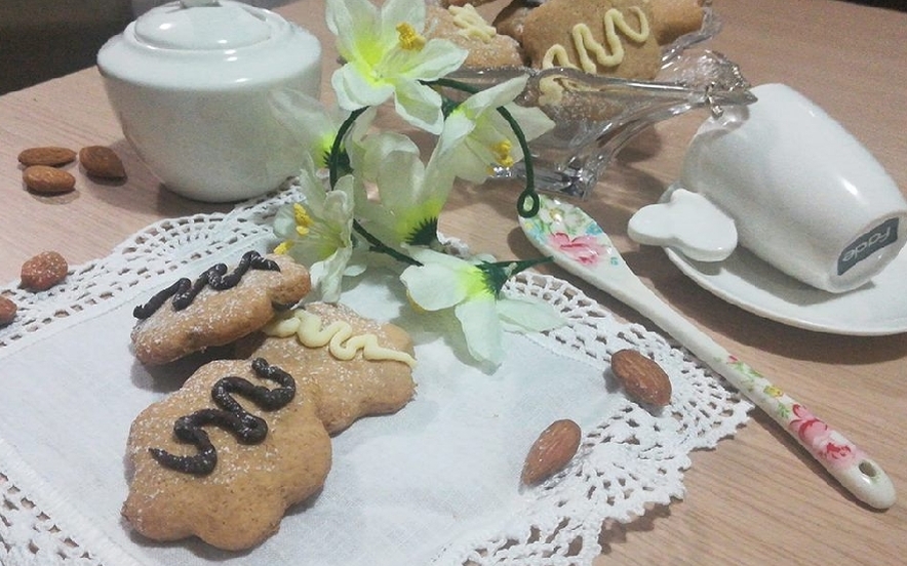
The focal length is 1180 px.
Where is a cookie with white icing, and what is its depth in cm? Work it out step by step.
Position in the image: (341, 360)
Edge pixels: (263, 329), (415, 391)
Size in pixels = sqrt((415 - 263)^2 + (391 - 329)^2) = 164 px
True size: about 4.8 cm
Distance from the camera = focal length * true size / size in pixels = 1180 * 4.8 / 164 = 34.5 cm
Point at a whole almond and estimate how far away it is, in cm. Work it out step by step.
Position in the image: (641, 377)
Edge pixels: (614, 354), (669, 402)
Size in pixels = sqrt((669 - 614)^2 + (402 - 354)^2) = 73 px
True size: about 2.2 cm
Distance from the camera = focal length * true size / size in pixels = 1180 * 2.2 / 73 = 35.6 cm
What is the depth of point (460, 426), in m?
0.348
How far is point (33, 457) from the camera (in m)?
0.327
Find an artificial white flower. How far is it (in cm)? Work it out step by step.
Position in the image: (476, 299)
Edge pixels: (406, 269), (556, 326)
Size in pixels = sqrt((556 - 406)^2 + (326 - 269)^2) = 160 px
True size: about 5.2 cm
Distance from the camera = focal length * true size / size in pixels = 1180 * 5.2 / 160 = 38.4 cm
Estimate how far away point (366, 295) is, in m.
0.400
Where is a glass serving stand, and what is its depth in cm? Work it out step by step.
Position in the image: (615, 108)
Edge pixels: (496, 169), (736, 65)
Size in pixels = sqrt((736 - 496)^2 + (169 - 65)^2) = 262 px
True size: about 10.0 cm
Distance from the camera = focal length * true size / size in pixels = 1180 * 10.0 / 262 = 45.0 cm
